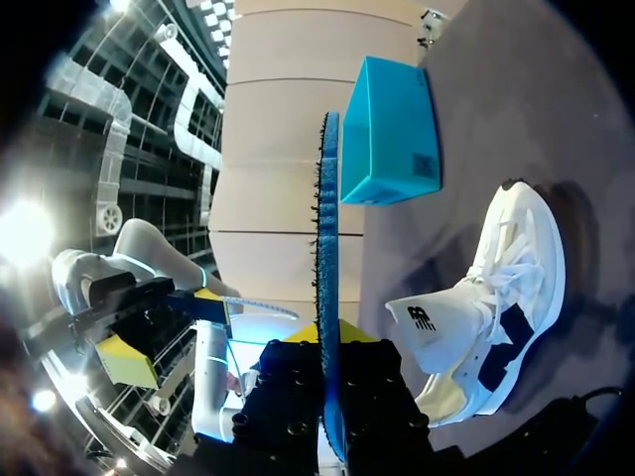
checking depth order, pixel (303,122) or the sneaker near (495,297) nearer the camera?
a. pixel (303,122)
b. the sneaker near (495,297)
b. the sneaker near (495,297)
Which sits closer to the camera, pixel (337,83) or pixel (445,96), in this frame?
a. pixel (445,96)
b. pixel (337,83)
a. pixel (445,96)
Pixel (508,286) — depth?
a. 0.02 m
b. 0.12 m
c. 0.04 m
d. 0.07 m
b. 0.12 m
